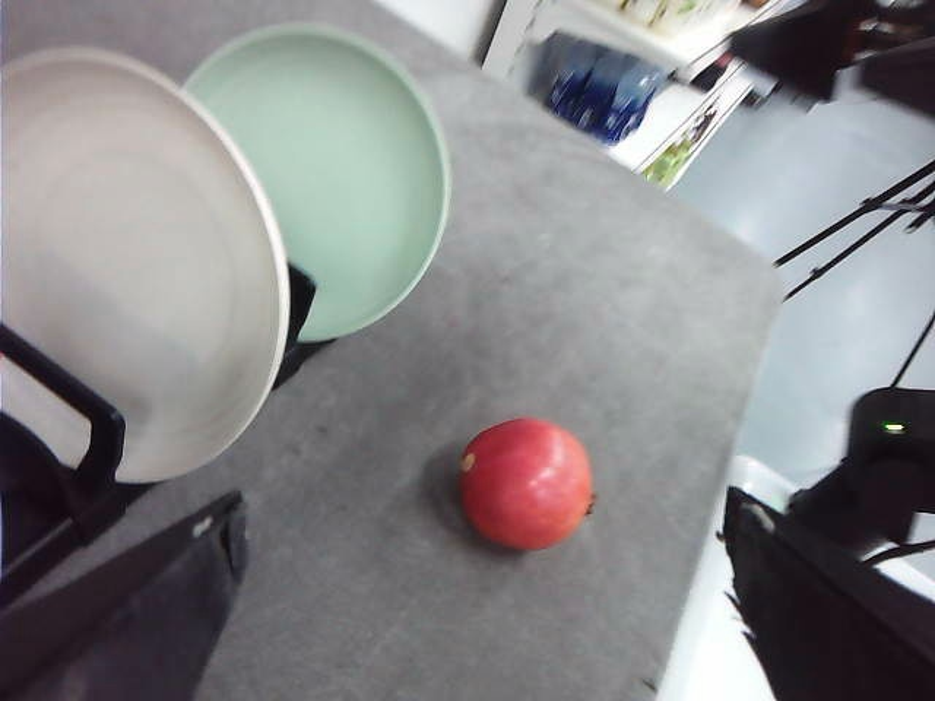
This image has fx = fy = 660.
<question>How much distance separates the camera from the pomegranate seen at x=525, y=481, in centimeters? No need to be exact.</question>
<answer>39 centimeters.</answer>
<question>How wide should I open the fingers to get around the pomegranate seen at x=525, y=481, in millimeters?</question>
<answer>83 millimeters.</answer>
